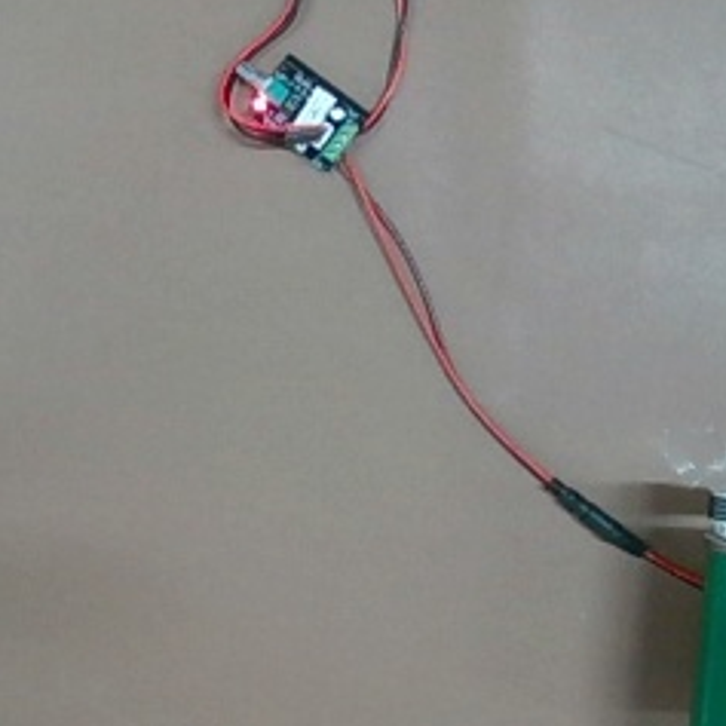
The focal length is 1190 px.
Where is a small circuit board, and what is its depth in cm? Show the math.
Position in the image: (307, 102)
Opposite edges: (268, 84), (352, 146)
Apparent size = √((352 - 268)² + (146 - 84)²) = 104 px
Actual size ≈ 5.0 cm
Distance = focal length × actual size / apparent size = 1190 × 5.0 / 104 = 57.2 cm
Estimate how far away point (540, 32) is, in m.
0.575
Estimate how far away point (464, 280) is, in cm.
58.5
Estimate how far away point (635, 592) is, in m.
0.601
